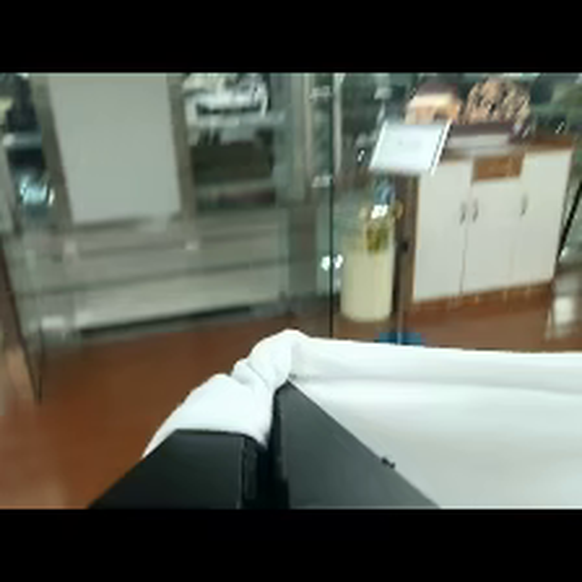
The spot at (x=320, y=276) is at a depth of 2.87 m.
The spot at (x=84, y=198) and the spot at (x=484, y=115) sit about 1.77 m from each other.
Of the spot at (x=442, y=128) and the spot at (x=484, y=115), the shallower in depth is the spot at (x=442, y=128).
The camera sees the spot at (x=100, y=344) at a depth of 2.54 m.
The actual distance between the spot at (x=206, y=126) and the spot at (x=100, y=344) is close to 0.99 m.
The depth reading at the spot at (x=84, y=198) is 2.51 m.
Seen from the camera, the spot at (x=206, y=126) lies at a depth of 2.57 m.
